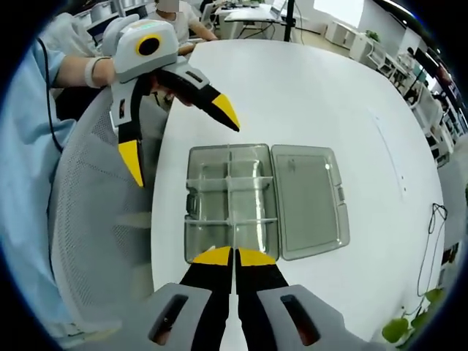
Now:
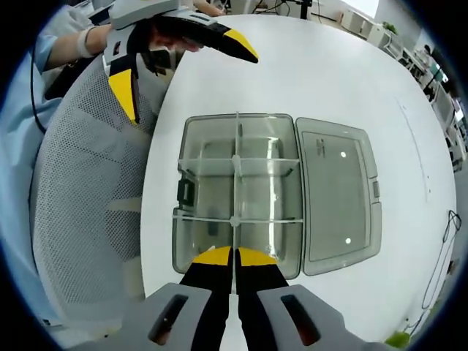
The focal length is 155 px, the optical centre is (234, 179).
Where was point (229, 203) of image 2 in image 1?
[224, 211]
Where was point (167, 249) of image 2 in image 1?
[176, 251]
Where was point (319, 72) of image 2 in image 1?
[295, 98]
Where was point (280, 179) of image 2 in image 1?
[262, 192]
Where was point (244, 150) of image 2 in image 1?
[234, 171]
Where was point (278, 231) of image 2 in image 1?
[263, 230]
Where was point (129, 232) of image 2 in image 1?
[138, 241]
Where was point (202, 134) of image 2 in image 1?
[201, 160]
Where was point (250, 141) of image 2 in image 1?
[239, 164]
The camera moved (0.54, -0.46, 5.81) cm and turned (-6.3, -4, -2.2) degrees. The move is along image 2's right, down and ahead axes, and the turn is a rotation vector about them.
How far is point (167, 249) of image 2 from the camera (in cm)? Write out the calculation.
Match in image 1: (176, 251)
Lens distortion: too large to triangulate
Estimated depth ≈ 17.0 cm
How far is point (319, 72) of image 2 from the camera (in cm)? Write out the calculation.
Match in image 1: (295, 98)
Lens distortion: too large to triangulate
Estimated depth ≈ 22.1 cm
